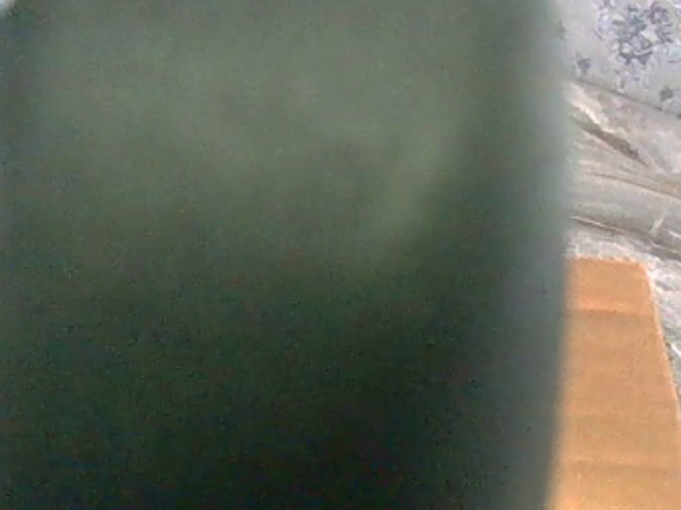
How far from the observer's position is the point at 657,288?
1.422 ft

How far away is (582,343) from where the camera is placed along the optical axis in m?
0.201

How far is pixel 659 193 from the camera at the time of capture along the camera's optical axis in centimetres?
48.6

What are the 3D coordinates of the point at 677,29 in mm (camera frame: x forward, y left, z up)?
(530, -227, 151)

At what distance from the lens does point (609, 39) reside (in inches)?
22.13

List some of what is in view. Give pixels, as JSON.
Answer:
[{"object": "box", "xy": [635, 423]}]

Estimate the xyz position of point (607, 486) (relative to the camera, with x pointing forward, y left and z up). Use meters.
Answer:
(0.168, -0.058, -0.051)

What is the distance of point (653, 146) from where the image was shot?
0.517 metres

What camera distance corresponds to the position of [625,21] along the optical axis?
0.547 metres

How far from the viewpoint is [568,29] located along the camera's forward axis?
575 mm

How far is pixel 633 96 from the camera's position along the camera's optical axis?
1.895 ft
